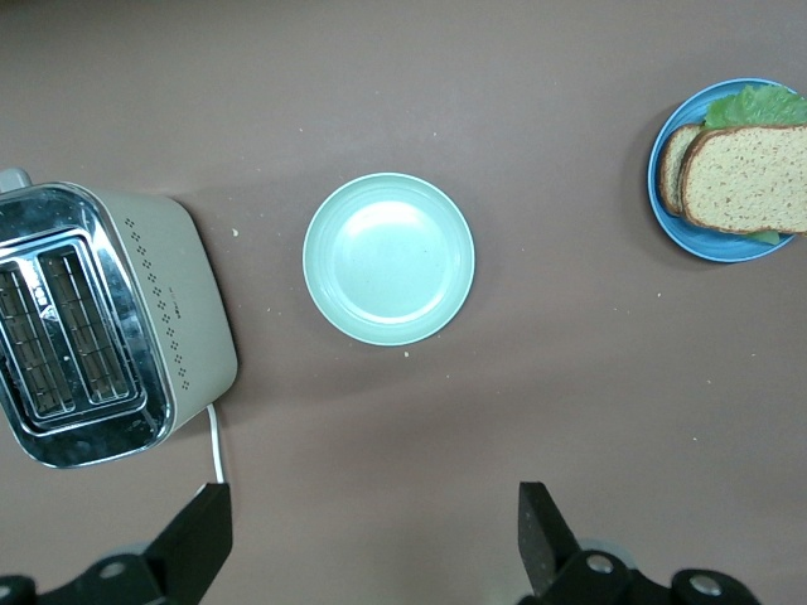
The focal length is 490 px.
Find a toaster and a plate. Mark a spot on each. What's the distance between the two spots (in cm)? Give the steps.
Toaster: pixel (116, 339), depth: about 42.2 cm
Plate: pixel (387, 251), depth: about 58.0 cm
Difference in the image plane: about 24.8 cm
Depth difference = 58.0 - 42.2 = 15.8 cm
Total distance = sqrt(difference in the image plane^2 + depth difference^2) = sqrt(24.8^2 + 15.8^2) = 29.4 cm
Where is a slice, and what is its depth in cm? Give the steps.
Location: (744, 173)
Edges: (743, 126), (743, 232)
Span in the image = 232 - 126 = 106 px
Physical span: about 10.9 cm
Distance = focal length * physical span / span in the image = 490 * 10.9 / 106 = 50.4 cm
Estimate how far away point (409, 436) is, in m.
0.620
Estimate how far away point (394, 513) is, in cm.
63.6
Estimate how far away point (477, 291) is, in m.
0.591
